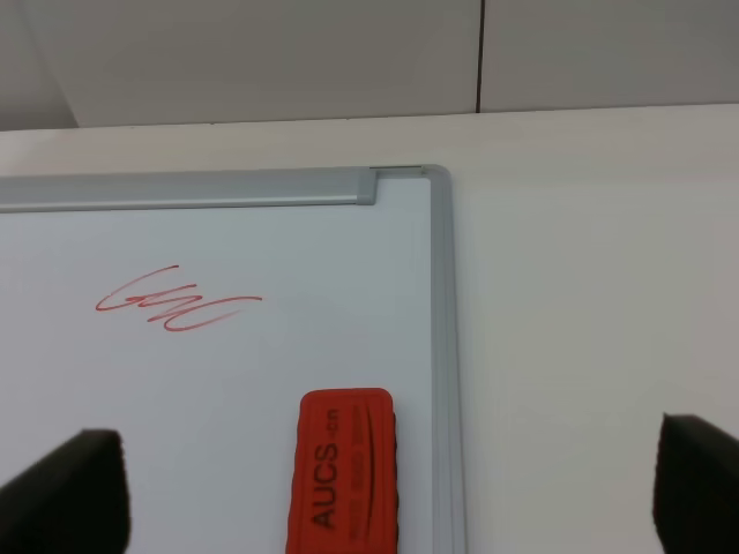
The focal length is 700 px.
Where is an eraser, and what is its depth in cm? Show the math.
Location: (340, 473)
Edge pixels: (295, 470), (396, 470)
Apparent span = 396 − 295 = 101 px
Actual span ≈ 5.5 cm
Distance from the camera = focal length × actual span ÷ apparent span = 700 × 5.5 ÷ 101 = 38.1 cm
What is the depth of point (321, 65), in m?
0.630
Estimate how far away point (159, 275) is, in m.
0.521
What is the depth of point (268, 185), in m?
0.586
